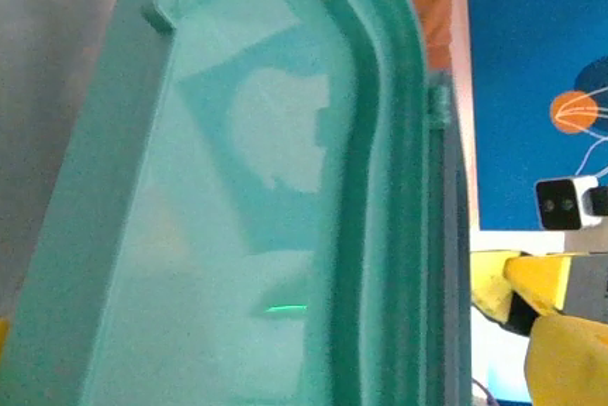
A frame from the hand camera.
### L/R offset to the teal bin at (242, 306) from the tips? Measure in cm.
Close to 0.8 cm to the left.

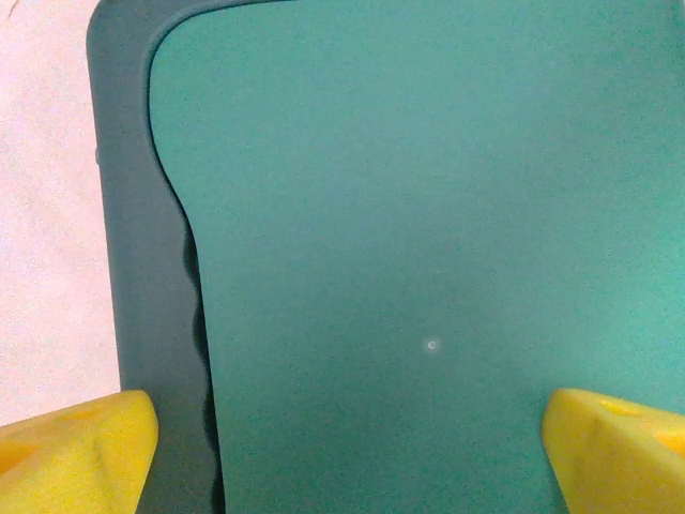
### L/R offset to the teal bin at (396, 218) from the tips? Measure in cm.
Close to 1.0 cm to the right.

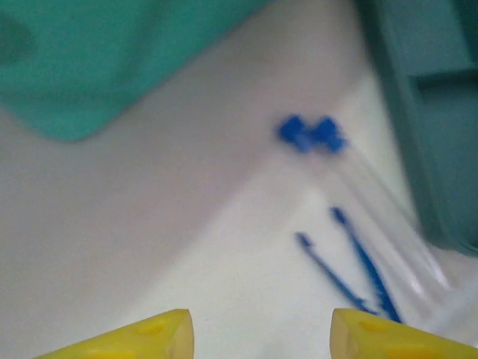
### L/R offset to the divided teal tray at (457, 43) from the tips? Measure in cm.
Close to 13.3 cm to the right.

